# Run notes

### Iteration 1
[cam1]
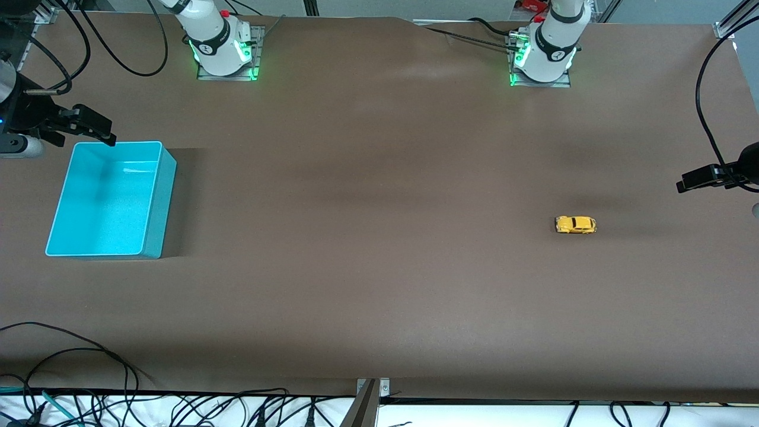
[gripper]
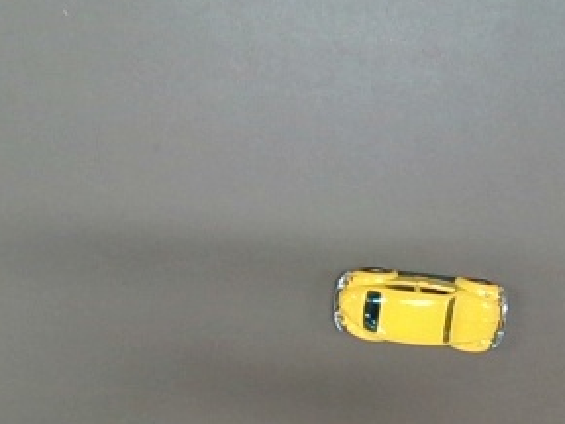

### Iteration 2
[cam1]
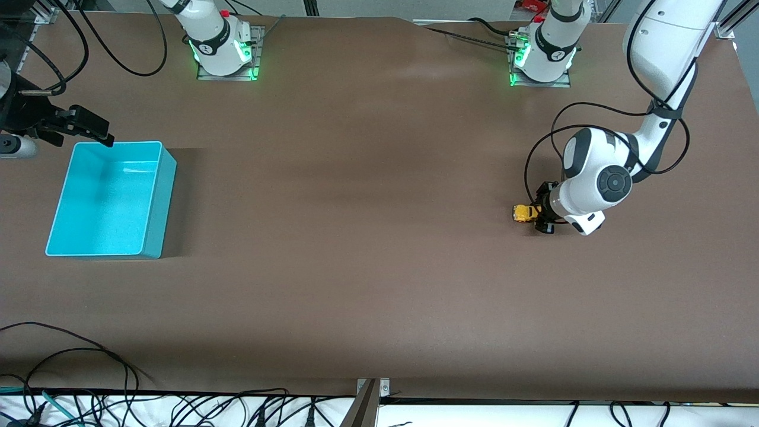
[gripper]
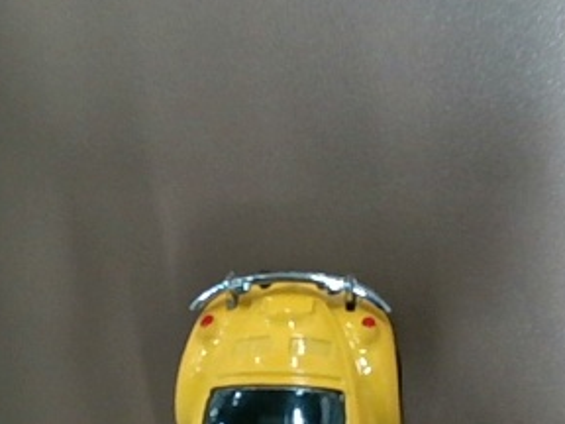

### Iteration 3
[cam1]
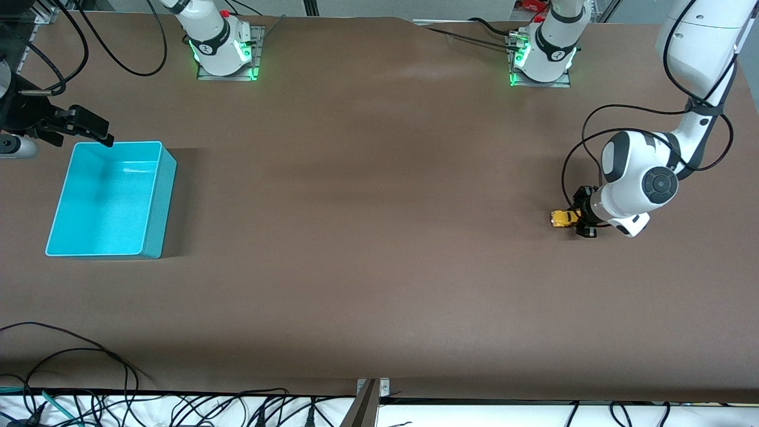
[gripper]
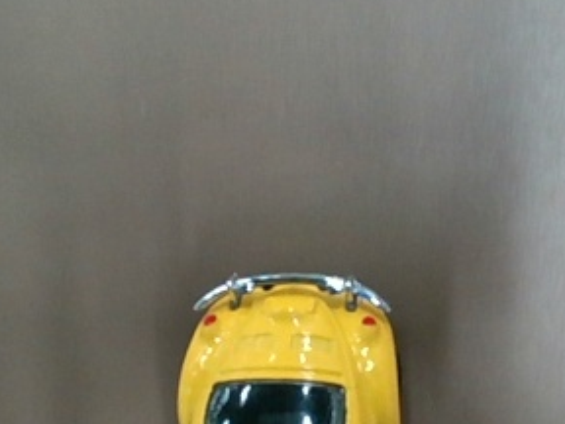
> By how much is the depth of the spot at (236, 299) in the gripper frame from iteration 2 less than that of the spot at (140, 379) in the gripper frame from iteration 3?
2.5cm.
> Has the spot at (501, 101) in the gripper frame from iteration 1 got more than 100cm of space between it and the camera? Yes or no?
No.
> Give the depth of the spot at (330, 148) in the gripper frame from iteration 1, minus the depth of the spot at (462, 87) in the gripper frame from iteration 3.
33.9cm.
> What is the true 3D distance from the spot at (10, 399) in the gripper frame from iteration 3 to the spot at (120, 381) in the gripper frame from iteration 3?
2.8cm.
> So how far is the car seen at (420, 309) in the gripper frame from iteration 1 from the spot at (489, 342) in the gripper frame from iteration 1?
5.7cm.
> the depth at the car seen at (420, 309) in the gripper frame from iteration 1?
47.2cm.
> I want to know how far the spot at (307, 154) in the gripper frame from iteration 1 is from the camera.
49.9cm.
